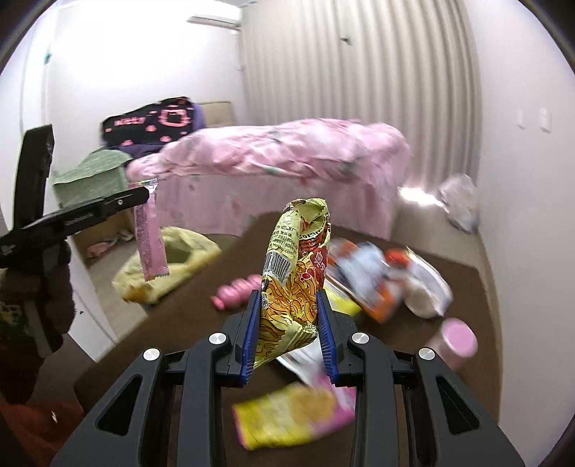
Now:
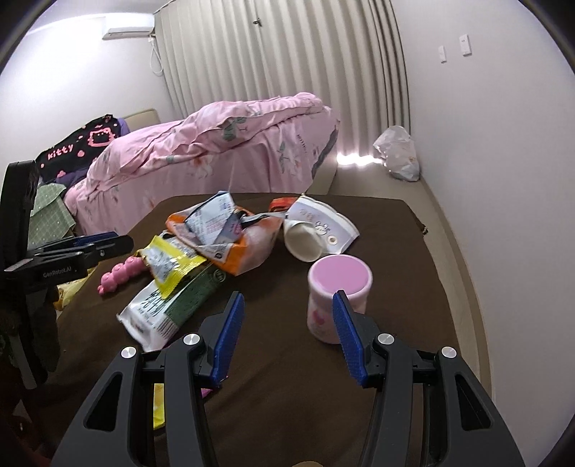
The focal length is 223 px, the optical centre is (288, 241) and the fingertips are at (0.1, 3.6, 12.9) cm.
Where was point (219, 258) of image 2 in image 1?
[372, 308]
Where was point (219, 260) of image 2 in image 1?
[372, 310]
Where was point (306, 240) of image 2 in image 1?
[424, 300]
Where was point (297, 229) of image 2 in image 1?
[419, 289]
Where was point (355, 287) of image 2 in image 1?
[468, 348]
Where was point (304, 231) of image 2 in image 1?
[425, 293]
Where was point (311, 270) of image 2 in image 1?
[445, 332]
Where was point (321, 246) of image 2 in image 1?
[433, 307]
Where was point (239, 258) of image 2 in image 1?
[385, 309]
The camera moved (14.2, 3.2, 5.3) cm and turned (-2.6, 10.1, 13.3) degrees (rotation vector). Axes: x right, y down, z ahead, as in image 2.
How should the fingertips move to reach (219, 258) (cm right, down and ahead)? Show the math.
In image 1: (372, 308)
Lens distortion: too large to triangulate
Depth by eye ~ 22.1 cm
Right of the camera ~ -7.1 cm
Down from the camera ~ 1.7 cm
Offset = (right, down, depth) - fingertips = (-7.1, 1.7, 22.1) - (0.1, 3.6, 12.9) = (-7.2, -1.9, 9.2) cm
If I closed now, would that point be between the fingertips? no
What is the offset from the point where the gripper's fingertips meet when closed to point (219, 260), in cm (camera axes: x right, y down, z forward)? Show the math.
In image 1: (372, 310)
Lens distortion: too large to triangulate
Depth by eye ~ 22.1 cm
Right of the camera ~ -7.0 cm
Down from the camera ~ 2.0 cm
Offset = (right, down, depth) - fingertips = (-7.0, 2.0, 22.1) - (0.1, 3.6, 12.9) = (-7.1, -1.6, 9.2) cm
If I closed now, would that point be between the fingertips? no
